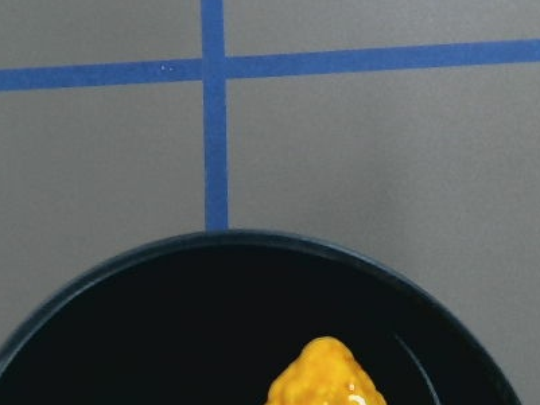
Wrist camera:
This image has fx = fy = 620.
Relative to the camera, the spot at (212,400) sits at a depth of 24.9 cm.
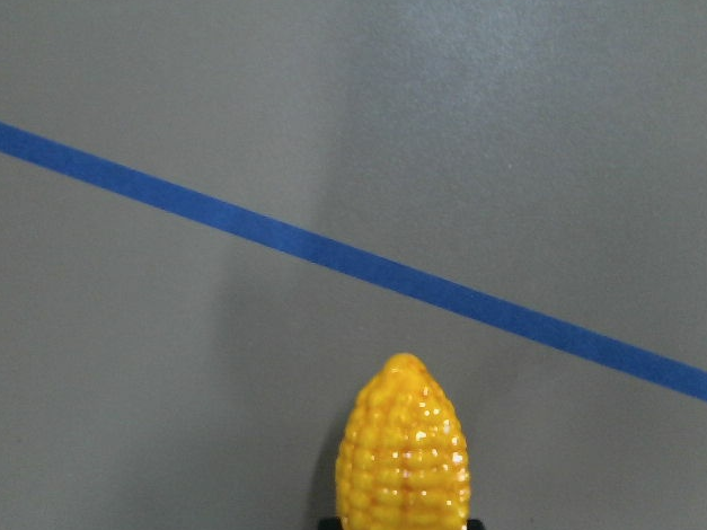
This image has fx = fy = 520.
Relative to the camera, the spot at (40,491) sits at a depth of 19.0 cm.
